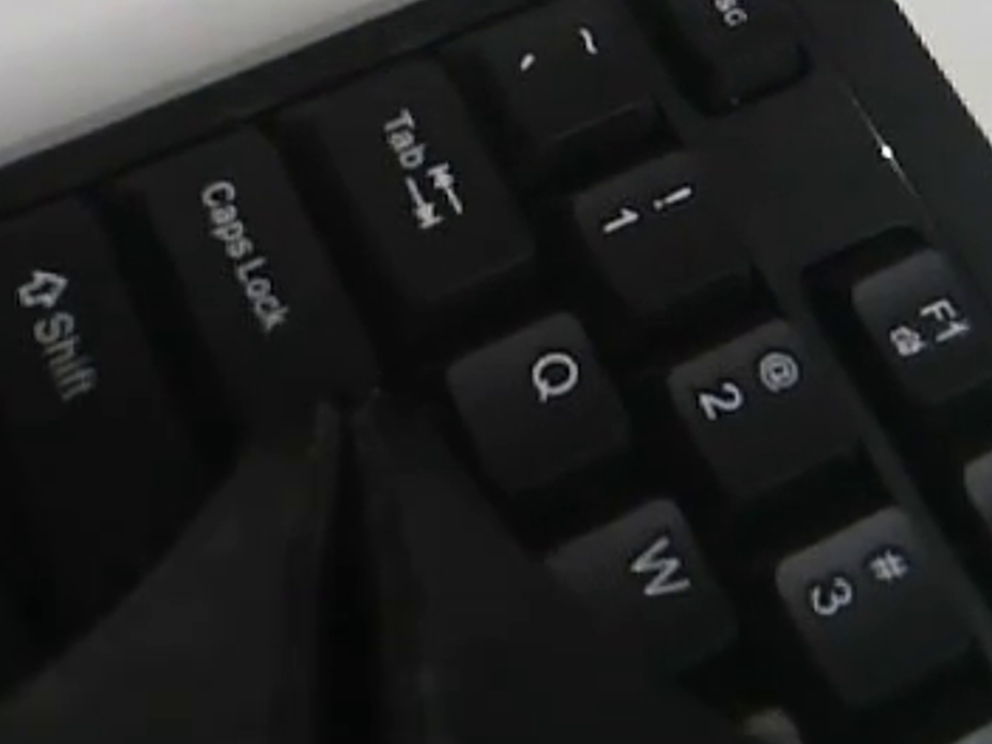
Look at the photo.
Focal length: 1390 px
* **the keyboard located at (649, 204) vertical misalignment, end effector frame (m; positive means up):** +0.024
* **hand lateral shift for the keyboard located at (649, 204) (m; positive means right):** +0.031
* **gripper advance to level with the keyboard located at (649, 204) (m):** 0.026
